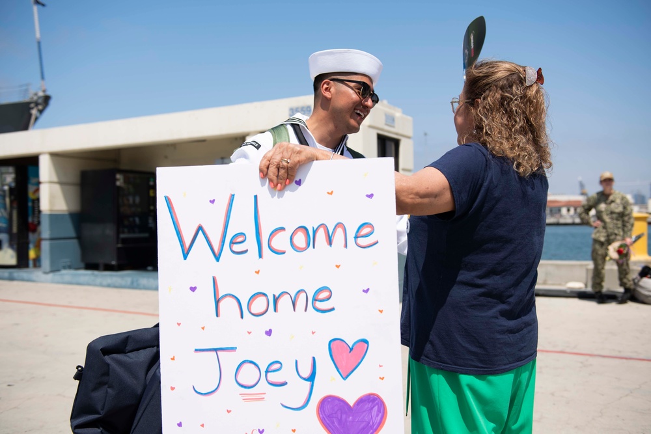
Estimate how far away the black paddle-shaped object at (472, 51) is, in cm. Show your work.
Opposite edges: (476, 17), (464, 78)
Real size ≈ 27.0 cm
Size in pixels = √((476 − 464)² + (78 − 17)²) = 62 px
Focal length ≈ 510 px
Depth = focal length × real size ÷ size in pixels = 510 × 27.0 ÷ 62 = 222.1 cm
